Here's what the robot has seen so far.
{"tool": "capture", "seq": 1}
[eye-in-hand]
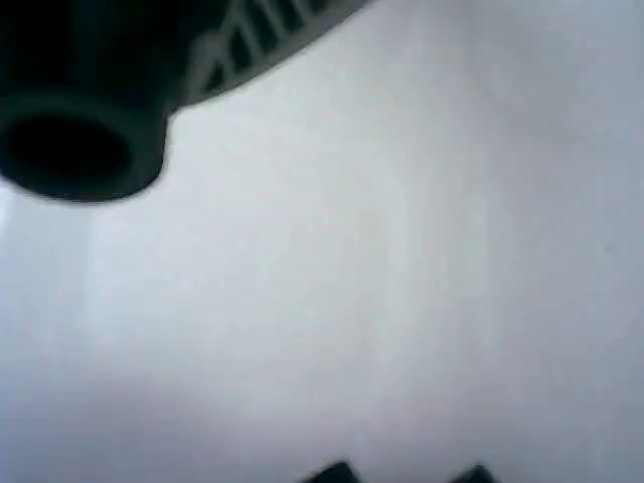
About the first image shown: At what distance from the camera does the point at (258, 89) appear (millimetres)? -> Its depth is about 89 millimeters.
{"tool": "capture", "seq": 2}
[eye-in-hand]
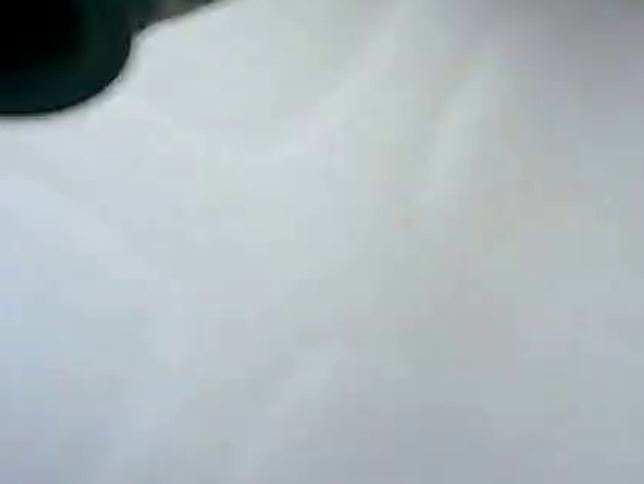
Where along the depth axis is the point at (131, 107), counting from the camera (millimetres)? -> Close to 118 millimeters.
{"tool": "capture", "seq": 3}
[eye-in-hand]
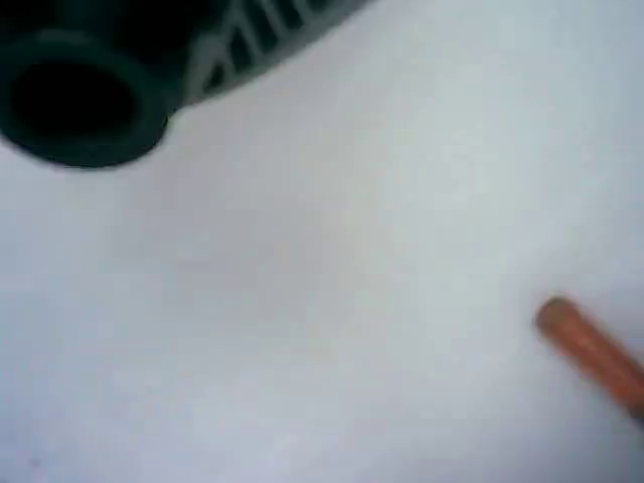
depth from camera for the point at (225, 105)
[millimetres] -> The depth is 93 millimeters.
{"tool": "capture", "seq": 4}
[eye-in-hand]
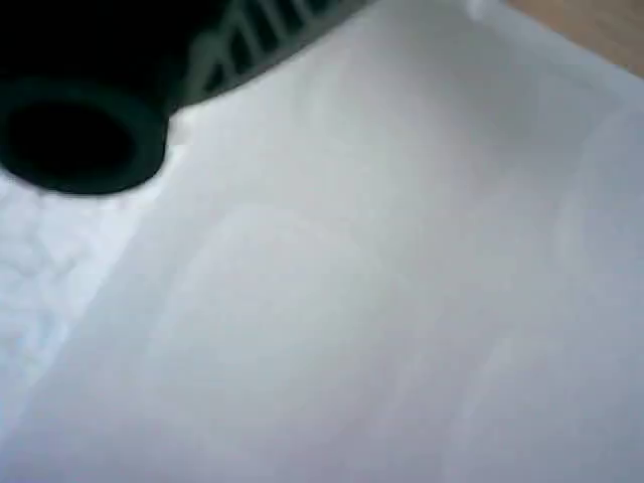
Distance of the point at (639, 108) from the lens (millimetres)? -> Close to 145 millimeters.
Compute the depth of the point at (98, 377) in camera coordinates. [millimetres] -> The point at (98, 377) sits about 116 millimeters away.
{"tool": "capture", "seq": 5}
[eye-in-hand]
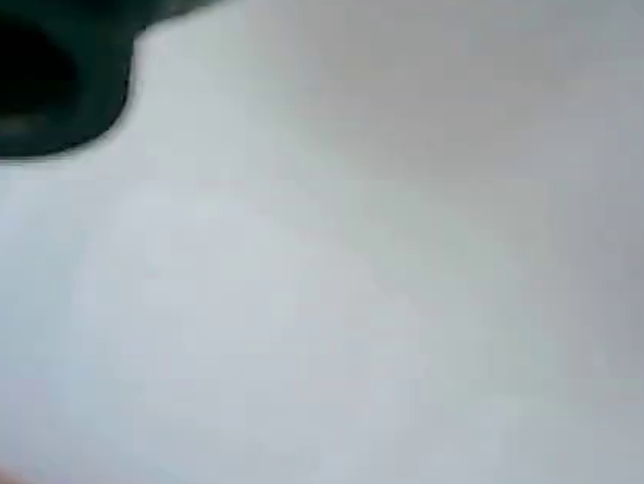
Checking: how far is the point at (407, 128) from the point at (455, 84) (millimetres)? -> 13 millimeters
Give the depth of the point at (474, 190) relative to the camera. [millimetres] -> Close to 141 millimeters.
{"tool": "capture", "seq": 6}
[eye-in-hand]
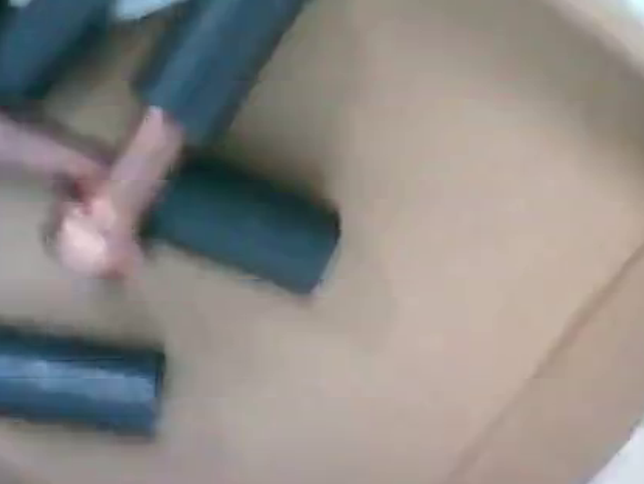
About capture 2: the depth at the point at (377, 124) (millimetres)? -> That's 121 millimeters.
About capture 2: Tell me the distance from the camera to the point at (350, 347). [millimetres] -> That's 120 millimeters.
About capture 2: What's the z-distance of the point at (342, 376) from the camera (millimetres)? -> The point at (342, 376) sits about 119 millimeters away.
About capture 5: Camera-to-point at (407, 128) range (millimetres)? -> I'd say 135 millimeters.
